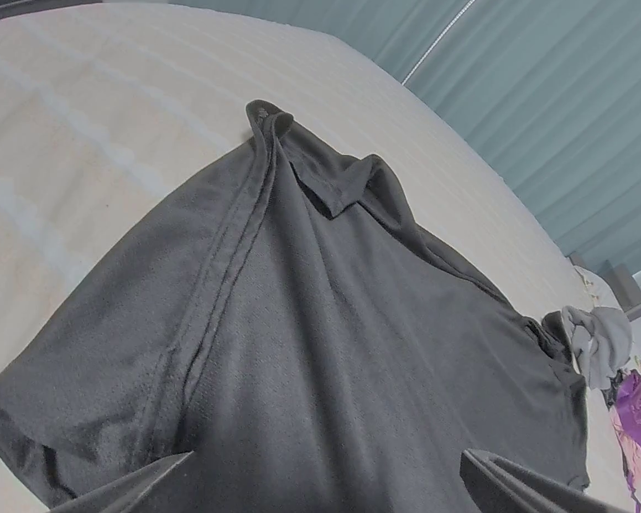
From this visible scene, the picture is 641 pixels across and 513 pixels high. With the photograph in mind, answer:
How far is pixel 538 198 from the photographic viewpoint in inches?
52.04

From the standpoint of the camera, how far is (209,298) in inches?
5.31

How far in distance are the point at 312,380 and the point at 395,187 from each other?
0.645ft

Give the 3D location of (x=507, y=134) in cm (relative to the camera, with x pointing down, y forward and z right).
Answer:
(-64.8, 124.9, 91.0)

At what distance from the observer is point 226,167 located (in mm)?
203

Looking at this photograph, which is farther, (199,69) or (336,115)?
(336,115)

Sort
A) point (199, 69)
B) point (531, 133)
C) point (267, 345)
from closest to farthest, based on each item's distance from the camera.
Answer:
point (267, 345) < point (199, 69) < point (531, 133)

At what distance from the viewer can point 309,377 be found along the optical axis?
0.446 ft

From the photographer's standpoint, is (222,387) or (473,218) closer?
(222,387)

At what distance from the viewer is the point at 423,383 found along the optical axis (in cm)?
17.2

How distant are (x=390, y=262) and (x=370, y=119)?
33.8 centimetres

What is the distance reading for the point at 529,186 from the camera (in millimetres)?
1317

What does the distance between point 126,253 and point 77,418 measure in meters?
0.078

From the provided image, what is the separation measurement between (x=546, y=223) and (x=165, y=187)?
180.6 centimetres

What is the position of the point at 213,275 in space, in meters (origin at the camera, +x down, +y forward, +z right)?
(0.009, 0.144, -0.056)

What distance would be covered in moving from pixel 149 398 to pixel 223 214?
112 millimetres

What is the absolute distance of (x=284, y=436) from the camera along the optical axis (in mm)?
110

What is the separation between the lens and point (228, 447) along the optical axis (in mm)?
96

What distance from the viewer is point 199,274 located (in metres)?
0.141

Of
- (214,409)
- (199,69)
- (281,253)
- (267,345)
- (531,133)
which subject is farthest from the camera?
(531,133)

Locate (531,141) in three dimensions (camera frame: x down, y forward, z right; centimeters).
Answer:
(-62.1, 121.0, 102.3)

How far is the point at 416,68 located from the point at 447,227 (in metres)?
1.317

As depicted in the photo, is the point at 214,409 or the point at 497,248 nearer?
the point at 214,409
